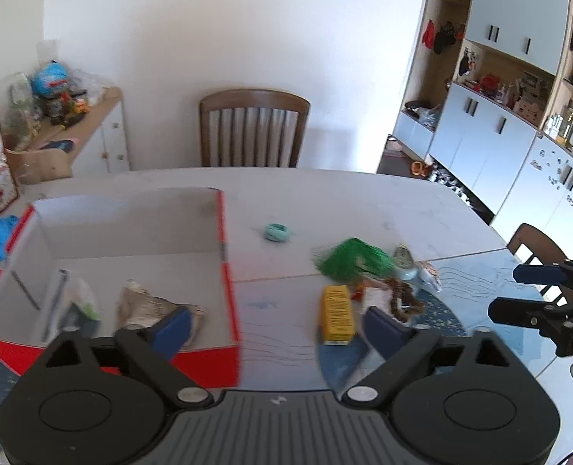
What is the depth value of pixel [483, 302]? 0.422 m
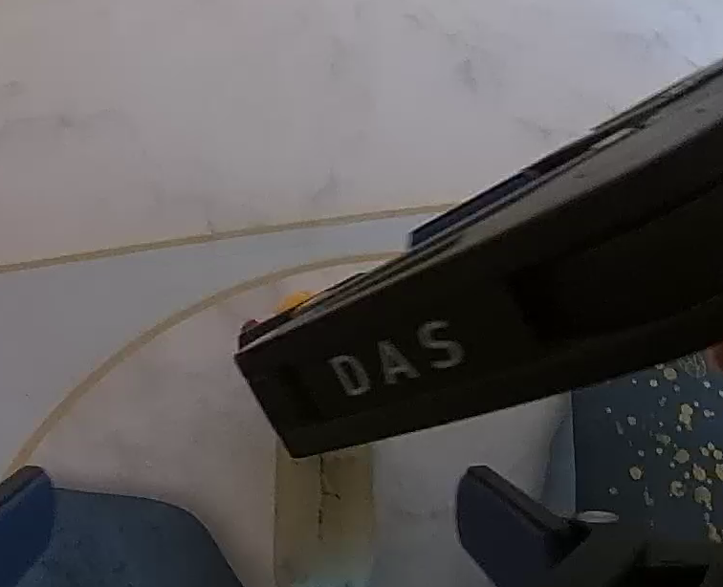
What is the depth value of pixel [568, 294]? 0.076 m
